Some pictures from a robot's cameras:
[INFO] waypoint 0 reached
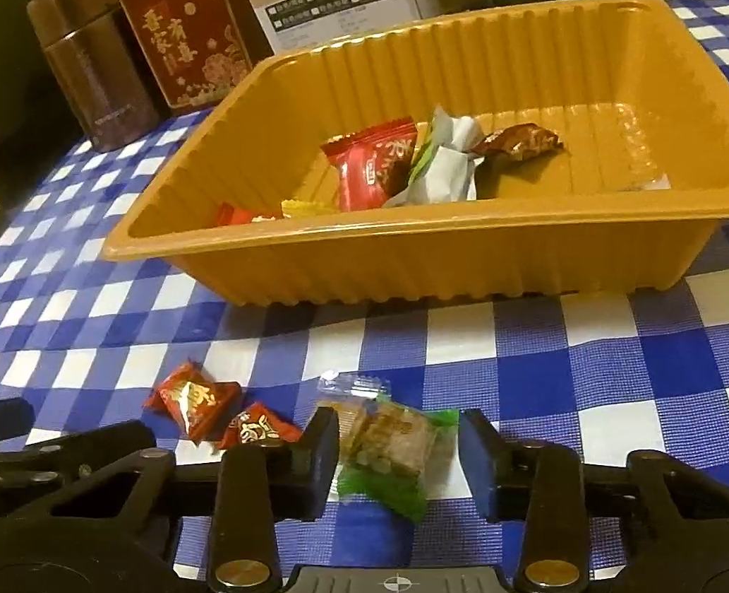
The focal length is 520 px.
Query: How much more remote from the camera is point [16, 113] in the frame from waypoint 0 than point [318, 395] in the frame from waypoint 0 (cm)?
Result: About 50.1 centimetres.
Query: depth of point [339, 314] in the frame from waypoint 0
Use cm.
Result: About 23.9 centimetres.
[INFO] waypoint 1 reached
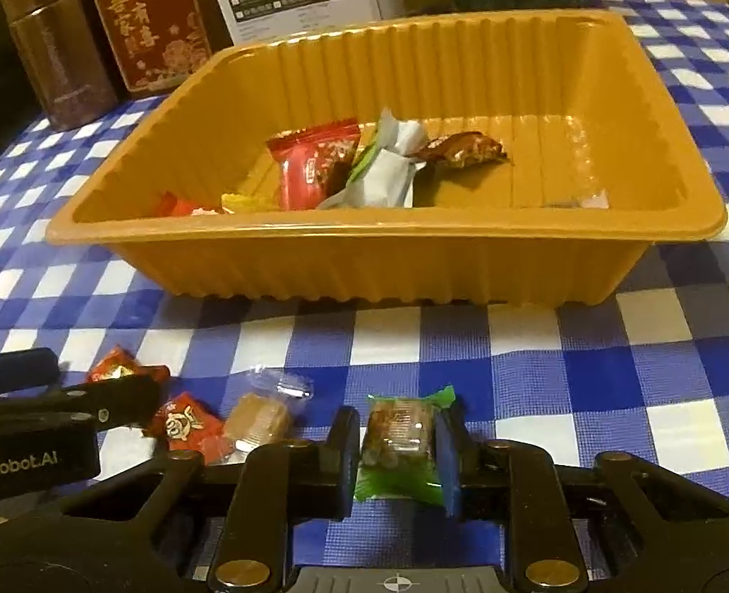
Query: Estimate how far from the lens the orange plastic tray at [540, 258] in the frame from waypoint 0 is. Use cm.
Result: About 18.2 centimetres.
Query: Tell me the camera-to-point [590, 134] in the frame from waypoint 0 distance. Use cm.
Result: About 27.5 centimetres.
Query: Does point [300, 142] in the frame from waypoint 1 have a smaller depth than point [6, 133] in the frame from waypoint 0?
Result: Yes.
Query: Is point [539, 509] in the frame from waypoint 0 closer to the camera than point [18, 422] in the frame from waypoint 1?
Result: Yes.
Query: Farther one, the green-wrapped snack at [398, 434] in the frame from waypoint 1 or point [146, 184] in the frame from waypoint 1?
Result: Point [146, 184] in the frame from waypoint 1.
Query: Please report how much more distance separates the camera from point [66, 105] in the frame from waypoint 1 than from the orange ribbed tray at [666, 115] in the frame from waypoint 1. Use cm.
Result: About 29.1 centimetres.
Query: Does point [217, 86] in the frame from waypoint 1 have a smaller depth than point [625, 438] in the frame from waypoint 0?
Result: No.
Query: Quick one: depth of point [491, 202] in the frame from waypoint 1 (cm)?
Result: About 26.1 centimetres.
